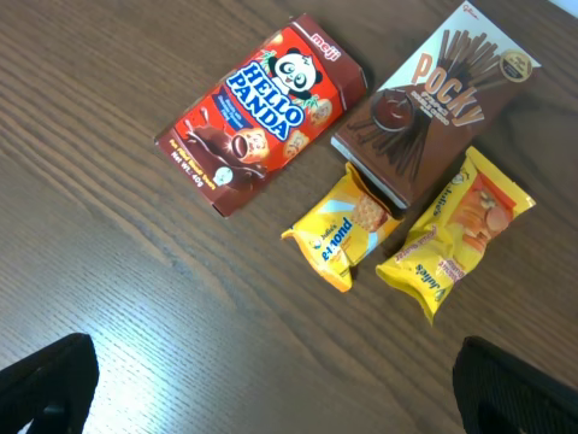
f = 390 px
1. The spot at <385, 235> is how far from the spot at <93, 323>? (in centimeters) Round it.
23 centimetres
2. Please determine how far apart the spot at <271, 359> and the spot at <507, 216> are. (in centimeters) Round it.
20 centimetres
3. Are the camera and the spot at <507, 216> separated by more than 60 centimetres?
no
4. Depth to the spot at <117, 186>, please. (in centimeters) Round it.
30 centimetres
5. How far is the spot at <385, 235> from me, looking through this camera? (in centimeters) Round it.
28 centimetres
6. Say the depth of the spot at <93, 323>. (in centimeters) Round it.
29 centimetres
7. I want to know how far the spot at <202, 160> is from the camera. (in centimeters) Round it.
26 centimetres
